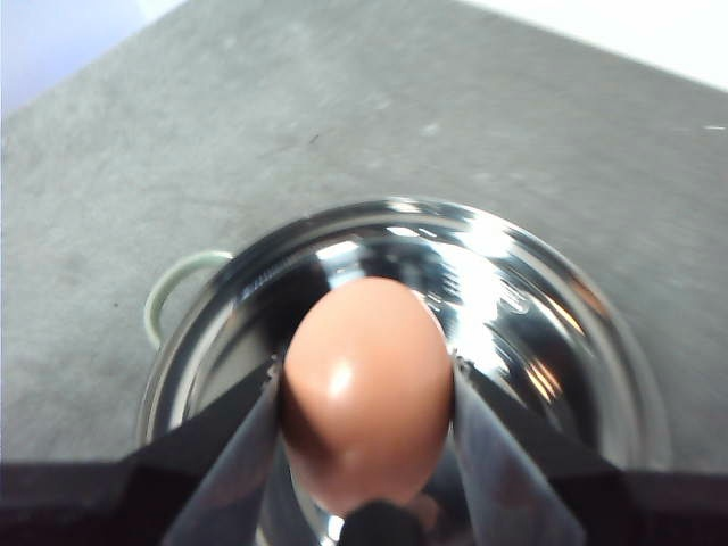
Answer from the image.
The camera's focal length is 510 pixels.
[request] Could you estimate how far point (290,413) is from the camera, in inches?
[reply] around 4.6 inches
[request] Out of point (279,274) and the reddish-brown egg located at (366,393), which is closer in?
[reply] the reddish-brown egg located at (366,393)
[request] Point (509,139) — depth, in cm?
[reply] around 48.3 centimeters
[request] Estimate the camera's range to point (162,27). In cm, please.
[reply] around 65.8 centimeters
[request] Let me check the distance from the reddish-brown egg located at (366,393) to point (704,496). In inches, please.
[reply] around 2.5 inches
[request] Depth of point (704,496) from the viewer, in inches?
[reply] around 2.2 inches
